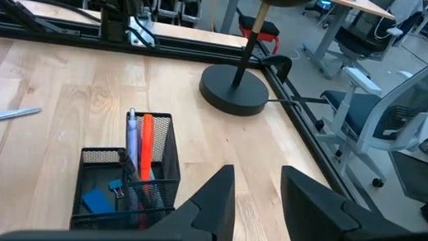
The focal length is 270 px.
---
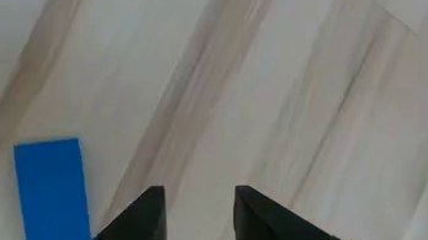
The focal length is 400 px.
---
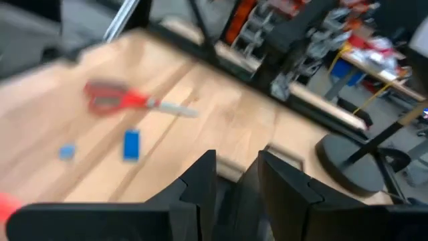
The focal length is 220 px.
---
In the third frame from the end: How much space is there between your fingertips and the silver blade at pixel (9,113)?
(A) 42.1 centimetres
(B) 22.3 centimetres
A

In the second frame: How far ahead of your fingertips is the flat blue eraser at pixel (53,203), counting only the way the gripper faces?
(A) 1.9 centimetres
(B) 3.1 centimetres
A

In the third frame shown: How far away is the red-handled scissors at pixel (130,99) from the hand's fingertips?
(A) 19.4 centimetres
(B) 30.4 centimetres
B

